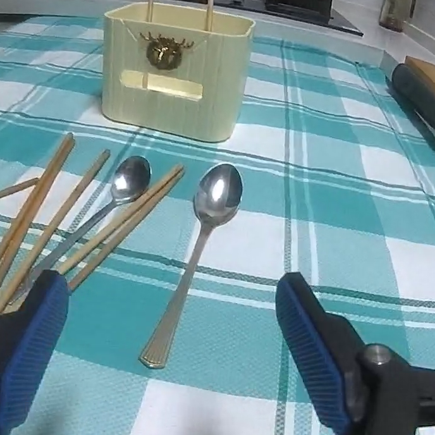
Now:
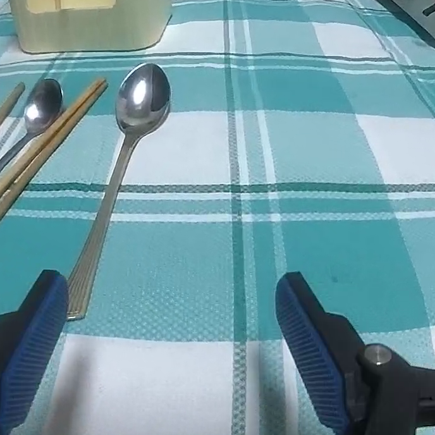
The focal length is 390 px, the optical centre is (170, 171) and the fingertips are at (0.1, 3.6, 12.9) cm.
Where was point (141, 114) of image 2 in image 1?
[217, 207]
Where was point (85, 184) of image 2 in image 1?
[166, 258]
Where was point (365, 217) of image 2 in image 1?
[381, 322]
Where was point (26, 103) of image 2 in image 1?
[113, 171]
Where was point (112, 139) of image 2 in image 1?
[190, 224]
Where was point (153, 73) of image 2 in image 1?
[231, 174]
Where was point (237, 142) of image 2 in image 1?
[291, 247]
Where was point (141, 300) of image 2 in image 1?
[210, 360]
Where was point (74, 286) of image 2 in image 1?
[155, 341]
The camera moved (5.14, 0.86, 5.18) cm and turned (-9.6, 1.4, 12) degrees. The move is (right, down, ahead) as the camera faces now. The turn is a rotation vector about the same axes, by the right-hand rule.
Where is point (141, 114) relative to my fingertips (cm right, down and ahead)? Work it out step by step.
In image 1: (217, 207)
Lens distortion: small
With the camera's turn undone = (217, 207) rotated by (9.6, -1.4, -12) degrees = (207, 132)
Parallax in x = 207 - 141 = 66 px
Pixels from centre = 207 - 170 = 37 px
Depth = (focal length * move right - pixels from centre * move ahead) / parallax = (390 * 5.14 - 37 * 5.18) / 66 = (2004.6 - 191.66) / 66 = 1812.94 / 66 = 27.5 cm
Right of the camera = (x - centre x) * depth / focal length = (141 - 170) * 27.5 / 390 = -2.0 cm
Down from the camera = (y - centre y) * depth / focal length = (114 - 171) * 27.5 / 390 = -4.0 cm
Offset = (right, down, depth) - fingertips = (-2.0, -4.0, 27.5) - (0.1, 3.6, 12.9) = (-2.1, -7.6, 14.6) cm
If I closed now, would that point be between the fingertips? no
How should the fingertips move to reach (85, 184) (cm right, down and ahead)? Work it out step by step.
In image 1: (166, 258)
Lens distortion: small
With the camera's turn undone = (166, 258) rotated by (9.6, -1.4, -12) degrees = (168, 192)
Parallax in x = 168 - 85 = 83 px
Pixels from centre = 168 - 170 = -2 px
Depth = (focal length * move right - pixels from centre * move ahead) / parallax = (390 * 5.14 - (-2) * 5.18) / 83 = (2004.6 - (-10.36)) / 83 = 2014.96 / 83 = 24.3 cm
Right of the camera = (x - centre x) * depth / focal length = (85 - 170) * 24.3 / 390 = -5.3 cm
Down from the camera = (y - centre y) * depth / focal length = (184 - 171) * 24.3 / 390 = 0.8 cm
Offset = (right, down, depth) - fingertips = (-5.3, 0.8, 24.3) - (0.1, 3.6, 12.9) = (-5.4, -2.8, 11.4) cm
If I closed now, would that point be between the fingertips? no
